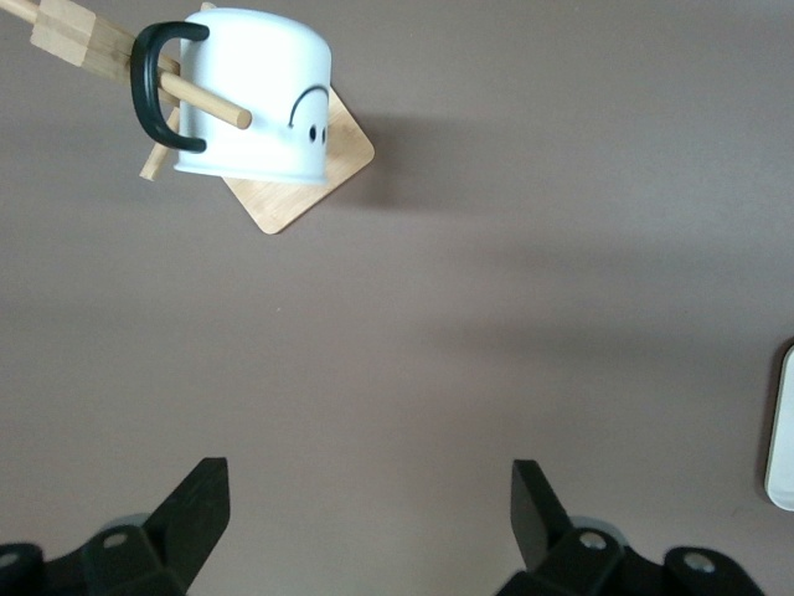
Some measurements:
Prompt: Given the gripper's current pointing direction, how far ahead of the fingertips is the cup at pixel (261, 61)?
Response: 0.105 meters

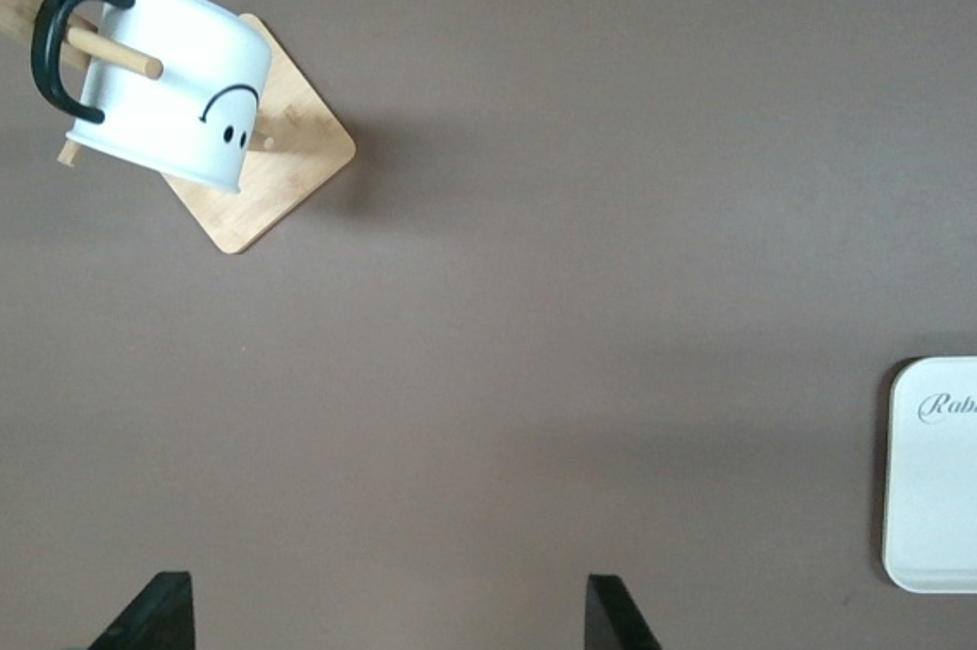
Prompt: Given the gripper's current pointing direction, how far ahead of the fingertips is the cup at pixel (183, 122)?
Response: 0.185 meters

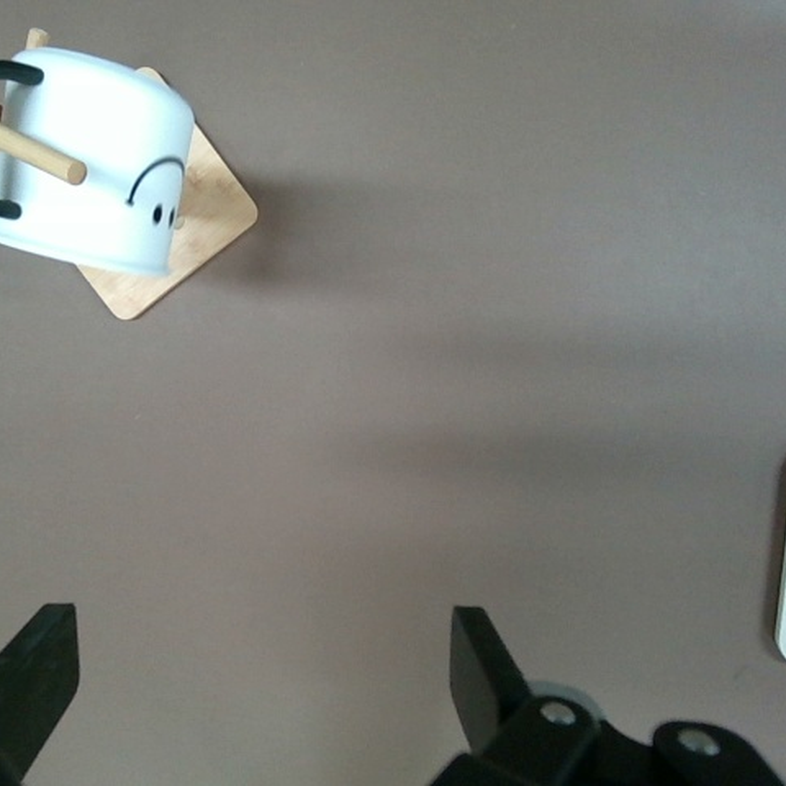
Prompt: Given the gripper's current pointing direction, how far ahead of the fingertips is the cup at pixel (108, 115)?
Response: 0.116 meters

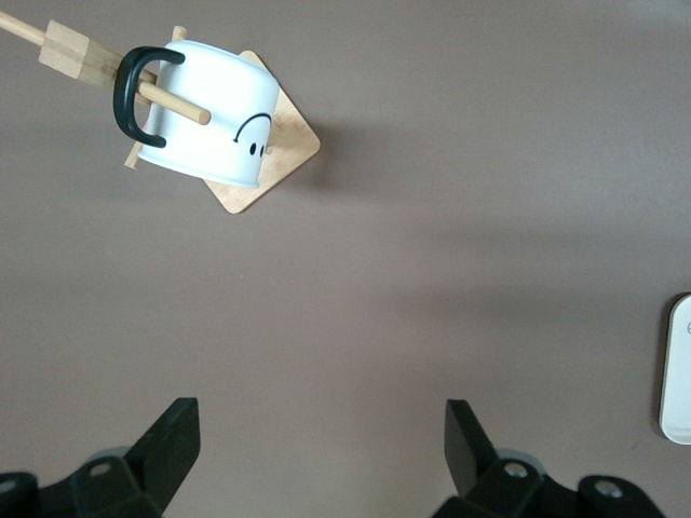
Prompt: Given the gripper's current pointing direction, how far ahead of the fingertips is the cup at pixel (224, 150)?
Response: 0.139 meters

